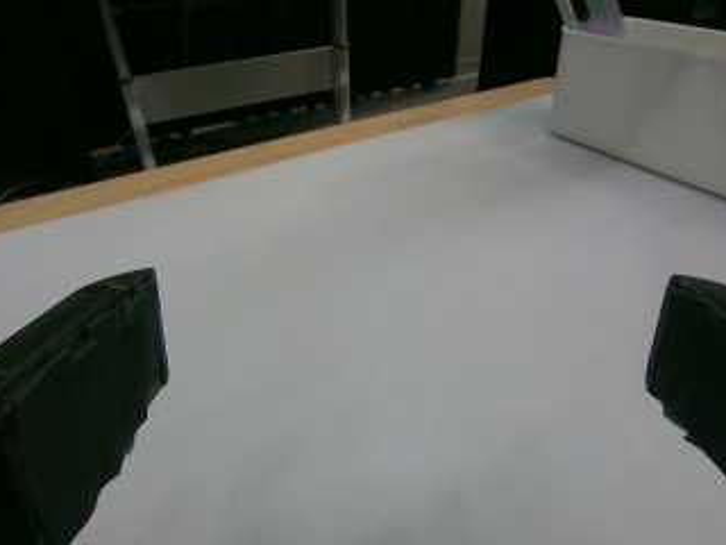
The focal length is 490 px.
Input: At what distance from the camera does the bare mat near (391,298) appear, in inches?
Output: 11 inches
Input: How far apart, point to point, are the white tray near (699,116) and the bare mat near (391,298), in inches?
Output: 11 inches
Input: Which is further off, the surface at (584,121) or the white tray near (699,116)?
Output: The surface at (584,121)
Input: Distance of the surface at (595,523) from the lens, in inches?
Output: 7 inches
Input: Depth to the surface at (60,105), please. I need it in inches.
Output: 56 inches
